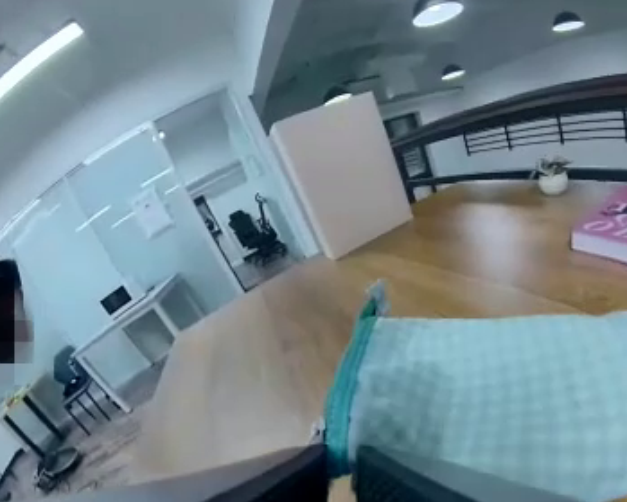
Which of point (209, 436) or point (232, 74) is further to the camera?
point (232, 74)

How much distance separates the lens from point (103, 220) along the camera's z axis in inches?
105.54

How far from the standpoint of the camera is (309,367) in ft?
0.994

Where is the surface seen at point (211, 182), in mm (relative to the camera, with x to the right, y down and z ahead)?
(-2038, -1397, 5450)

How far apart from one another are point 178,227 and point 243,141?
1375mm

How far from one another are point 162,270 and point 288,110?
11.980 ft

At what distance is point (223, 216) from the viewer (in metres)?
5.713

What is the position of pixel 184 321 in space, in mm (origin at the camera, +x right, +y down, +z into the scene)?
(-1528, 765, 3000)

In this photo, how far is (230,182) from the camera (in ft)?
18.475

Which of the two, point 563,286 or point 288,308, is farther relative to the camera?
point 288,308

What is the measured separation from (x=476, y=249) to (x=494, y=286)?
121 millimetres

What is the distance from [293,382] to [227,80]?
3.397 metres

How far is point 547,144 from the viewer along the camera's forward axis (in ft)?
14.682

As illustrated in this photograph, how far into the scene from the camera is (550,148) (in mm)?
4394

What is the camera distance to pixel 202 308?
305.4cm

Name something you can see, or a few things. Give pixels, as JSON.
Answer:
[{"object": "pouch", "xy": [527, 398]}]

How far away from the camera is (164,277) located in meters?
2.907

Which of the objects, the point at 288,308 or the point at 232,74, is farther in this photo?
the point at 232,74
